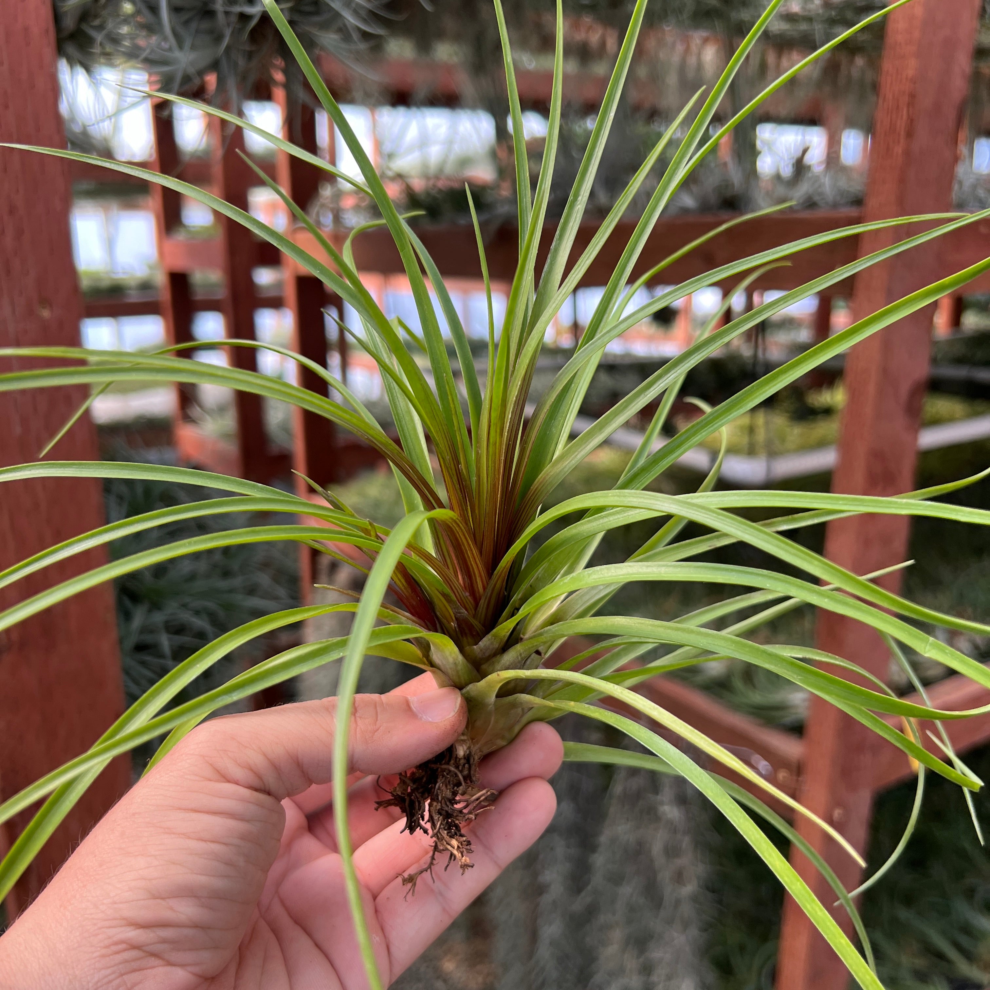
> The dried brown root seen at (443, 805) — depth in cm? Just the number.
26.1
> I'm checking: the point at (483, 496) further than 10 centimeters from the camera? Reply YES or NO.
YES
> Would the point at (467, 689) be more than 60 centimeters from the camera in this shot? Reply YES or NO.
NO
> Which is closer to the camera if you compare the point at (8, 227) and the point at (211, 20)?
point at (8, 227)
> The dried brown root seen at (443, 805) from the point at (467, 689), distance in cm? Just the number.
2.8
